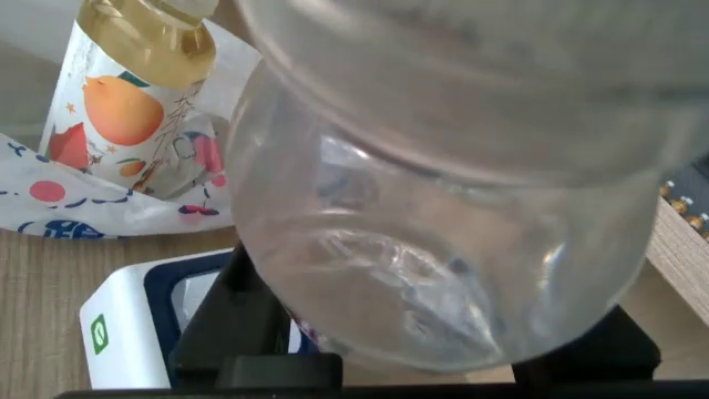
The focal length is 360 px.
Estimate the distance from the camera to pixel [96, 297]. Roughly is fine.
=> 189 mm
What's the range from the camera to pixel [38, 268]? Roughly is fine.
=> 205 mm
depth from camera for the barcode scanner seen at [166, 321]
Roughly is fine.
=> 178 mm
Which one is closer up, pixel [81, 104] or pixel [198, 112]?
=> pixel [81, 104]
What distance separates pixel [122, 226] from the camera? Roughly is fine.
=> 217 mm
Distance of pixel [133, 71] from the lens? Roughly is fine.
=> 188 mm
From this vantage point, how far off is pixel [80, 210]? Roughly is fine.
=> 198 mm
